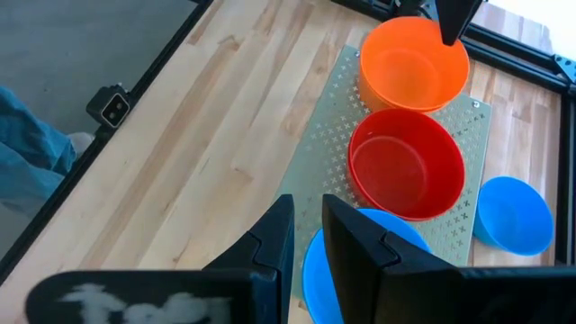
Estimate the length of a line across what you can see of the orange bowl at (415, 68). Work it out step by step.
Real size ≈ 12.0 cm
Edge pixels: (360, 62), (468, 66)
Apparent size = √((468 - 360)² + (66 - 62)²) = 108 px
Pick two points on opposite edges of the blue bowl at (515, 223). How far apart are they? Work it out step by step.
Real size ≈ 10.9 cm
Edge pixels: (504, 249), (525, 184)
Apparent size = √((525 - 504)² + (249 - 184)²) = 68 px
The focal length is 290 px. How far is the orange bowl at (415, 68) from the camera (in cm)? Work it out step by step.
Distance from the camera = focal length × real size / apparent size = 290 × 12.0 / 108 = 32.2 cm
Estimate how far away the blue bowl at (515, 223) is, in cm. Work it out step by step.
Distance from the camera = focal length × real size / apparent size = 290 × 10.9 / 68 = 46.5 cm
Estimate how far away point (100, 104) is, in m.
0.416
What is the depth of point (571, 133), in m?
0.552
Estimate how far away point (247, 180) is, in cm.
45.6
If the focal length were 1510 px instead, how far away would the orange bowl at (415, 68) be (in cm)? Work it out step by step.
Distance from the camera = focal length × real size / apparent size = 1510 × 12.0 / 108 = 167.8 cm
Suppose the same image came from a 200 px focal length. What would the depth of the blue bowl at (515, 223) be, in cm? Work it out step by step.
Distance from the camera = focal length × real size / apparent size = 200 × 10.9 / 68 = 32.1 cm
